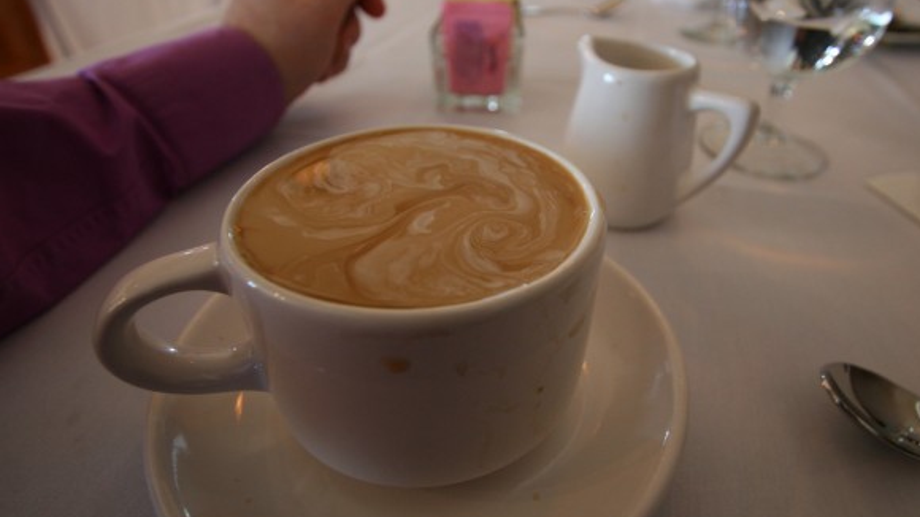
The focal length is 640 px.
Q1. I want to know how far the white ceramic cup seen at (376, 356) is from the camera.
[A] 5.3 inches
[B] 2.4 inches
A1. A

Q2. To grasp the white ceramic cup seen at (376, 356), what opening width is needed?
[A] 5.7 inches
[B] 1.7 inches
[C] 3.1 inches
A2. C

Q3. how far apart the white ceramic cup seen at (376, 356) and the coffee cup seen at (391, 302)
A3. 0.5 inches

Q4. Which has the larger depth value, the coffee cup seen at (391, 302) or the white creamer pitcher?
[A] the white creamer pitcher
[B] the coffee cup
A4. A

